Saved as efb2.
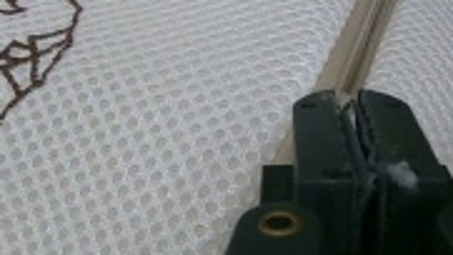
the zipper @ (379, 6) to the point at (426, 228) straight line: 126 mm
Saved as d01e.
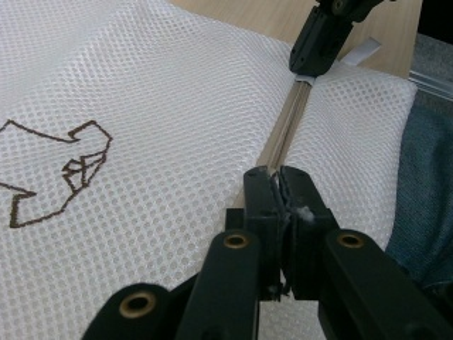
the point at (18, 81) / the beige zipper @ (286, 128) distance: 163 mm
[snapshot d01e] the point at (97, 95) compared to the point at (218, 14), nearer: the point at (97, 95)
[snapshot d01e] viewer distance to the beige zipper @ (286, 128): 183 mm
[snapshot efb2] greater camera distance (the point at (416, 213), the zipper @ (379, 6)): the zipper @ (379, 6)
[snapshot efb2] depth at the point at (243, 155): 157 mm
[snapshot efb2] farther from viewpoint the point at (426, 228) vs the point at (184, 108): the point at (184, 108)
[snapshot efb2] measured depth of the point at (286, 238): 70 mm
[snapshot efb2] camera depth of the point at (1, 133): 167 mm
